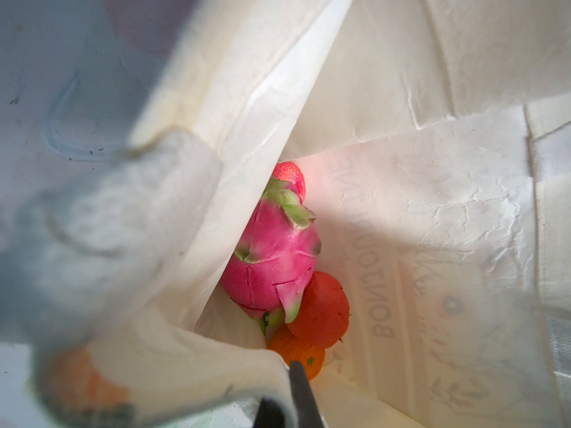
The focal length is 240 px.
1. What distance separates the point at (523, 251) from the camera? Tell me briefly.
The depth of the point at (523, 251) is 20.8 centimeters.
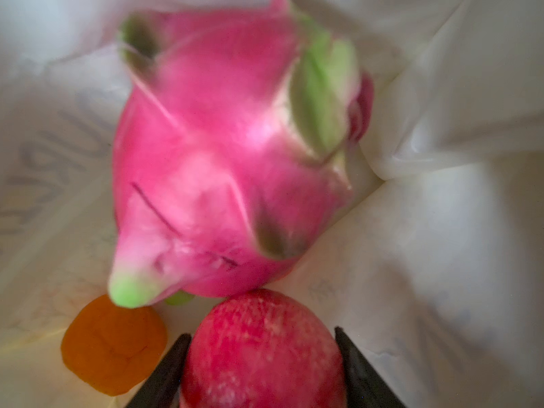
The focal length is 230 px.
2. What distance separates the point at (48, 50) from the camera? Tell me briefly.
The depth of the point at (48, 50) is 6.1 centimeters.
